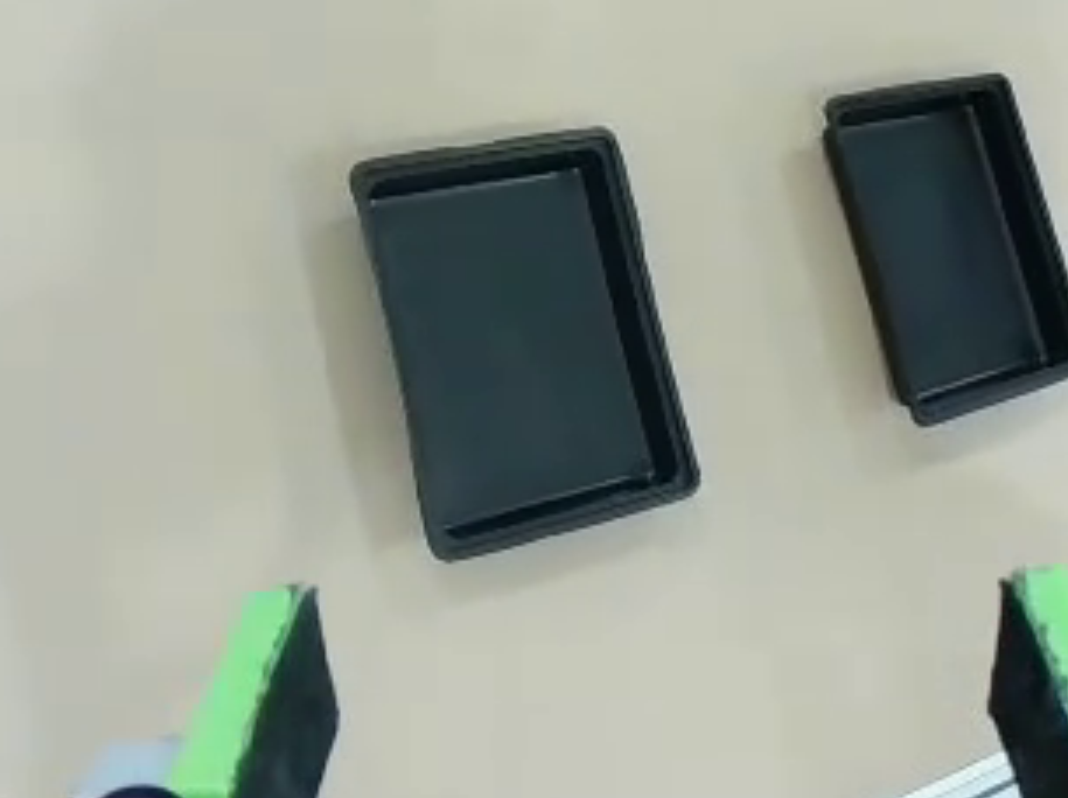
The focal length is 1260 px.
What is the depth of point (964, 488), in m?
0.71
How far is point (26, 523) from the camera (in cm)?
51.0
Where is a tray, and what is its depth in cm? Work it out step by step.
Pixel: (509, 267)
Opposite edges: (476, 150), (568, 531)
Size in pixels = √((568 − 476)² + (531 − 150)²) = 392 px
Real size ≈ 18.9 cm
Depth = focal length × real size ÷ size in pixels = 1260 × 18.9 ÷ 392 = 60.8 cm
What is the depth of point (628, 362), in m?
0.64
